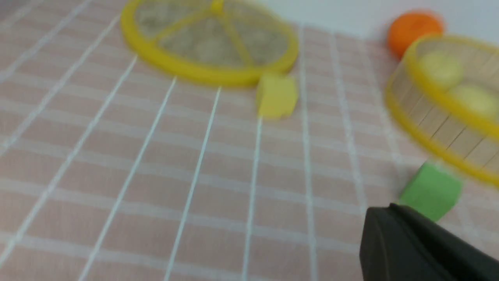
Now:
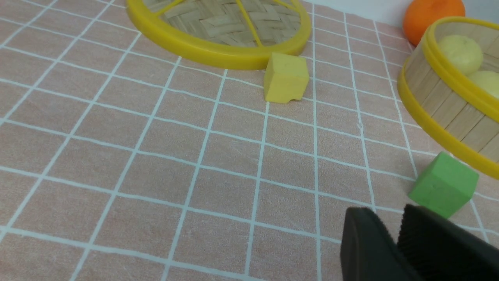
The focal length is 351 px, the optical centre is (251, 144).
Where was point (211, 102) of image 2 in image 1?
[206, 118]
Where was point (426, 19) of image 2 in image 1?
[408, 35]
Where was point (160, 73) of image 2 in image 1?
[157, 93]
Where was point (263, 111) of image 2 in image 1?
[256, 125]
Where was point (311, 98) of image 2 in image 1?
[301, 112]
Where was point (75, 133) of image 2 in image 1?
[77, 150]
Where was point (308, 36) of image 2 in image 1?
[296, 55]
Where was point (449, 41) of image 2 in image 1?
[429, 55]
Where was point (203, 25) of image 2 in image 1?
[196, 50]
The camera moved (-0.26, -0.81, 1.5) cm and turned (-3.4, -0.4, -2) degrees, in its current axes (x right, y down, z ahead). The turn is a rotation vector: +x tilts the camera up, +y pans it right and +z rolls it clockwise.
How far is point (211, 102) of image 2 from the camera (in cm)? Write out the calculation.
In image 1: (206, 118)
Lens distortion: small
With the camera's turn undone = (206, 118) rotated by (3.4, 0.4, 2) degrees = (210, 95)
Parallax in y = 95 - 102 = -7 px, too small to triangulate
Estimated depth ≈ 32.4 cm
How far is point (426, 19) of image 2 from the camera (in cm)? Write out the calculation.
In image 1: (408, 35)
Lens distortion: small
With the camera's turn undone = (408, 35) rotated by (3.4, 0.4, 2) degrees = (418, 17)
Parallax in x = 418 - 426 = -8 px, too small to triangulate
Estimated depth ≈ 47.1 cm
